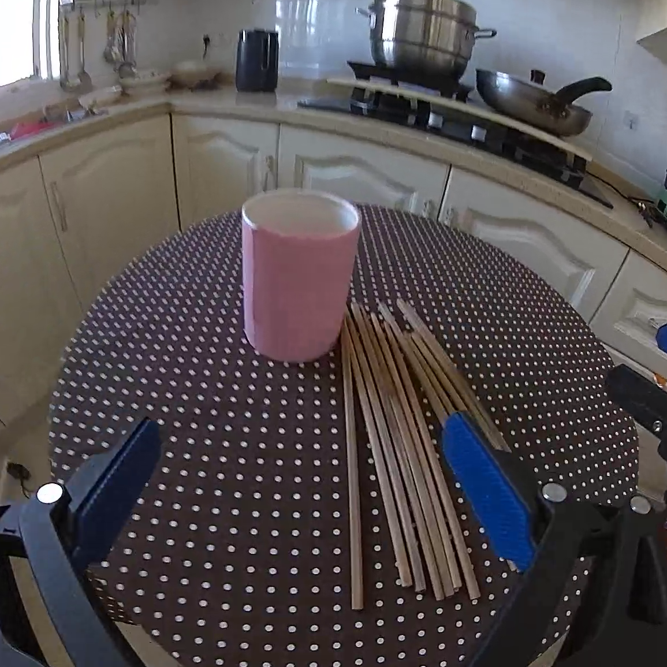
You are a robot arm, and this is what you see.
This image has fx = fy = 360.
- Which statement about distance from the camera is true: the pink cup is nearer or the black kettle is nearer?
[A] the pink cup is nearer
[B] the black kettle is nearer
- [A] the pink cup is nearer
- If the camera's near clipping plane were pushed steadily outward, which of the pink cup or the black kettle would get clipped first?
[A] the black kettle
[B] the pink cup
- [B] the pink cup
